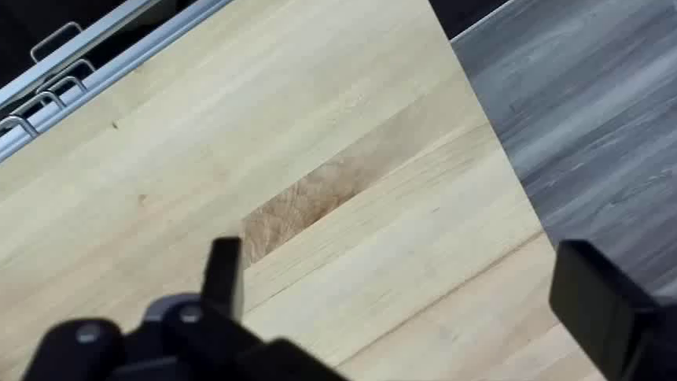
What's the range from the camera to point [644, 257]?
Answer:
Its depth is about 1814 millimetres.
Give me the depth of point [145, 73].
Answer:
Close to 440 millimetres.
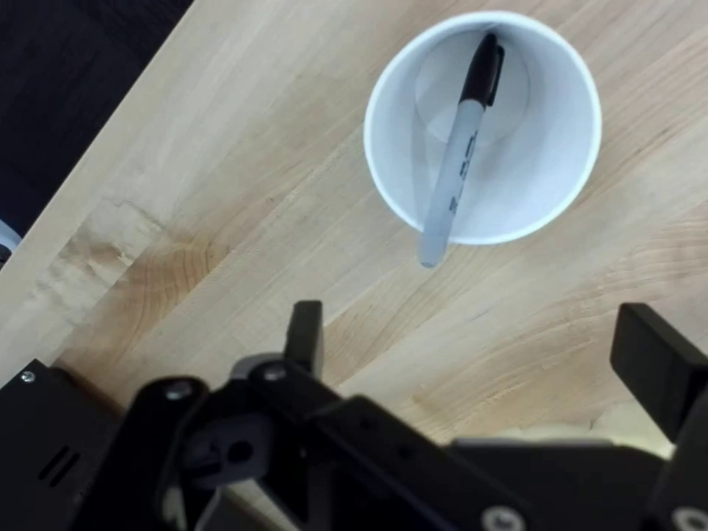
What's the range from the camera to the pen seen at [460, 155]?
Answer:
Its depth is about 231 millimetres.
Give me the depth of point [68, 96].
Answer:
Close to 1267 millimetres.
